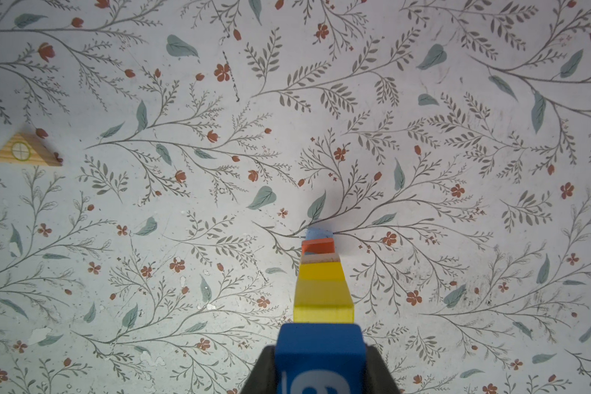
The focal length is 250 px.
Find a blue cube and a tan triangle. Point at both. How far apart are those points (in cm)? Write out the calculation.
Blue cube: at (319, 350), depth ~ 8.1 cm
Tan triangle: at (28, 151), depth ~ 24.8 cm
Difference in the image plane ~ 30.8 cm
Depth difference = 24.8 - 8.1 = 16.7 cm
Total distance = sqrt(difference in the image plane**2 + depth difference**2) = sqrt(30.8**2 + 16.7**2) = 35.0 cm
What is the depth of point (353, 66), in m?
0.259
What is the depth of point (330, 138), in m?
0.269
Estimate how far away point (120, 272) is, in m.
0.285
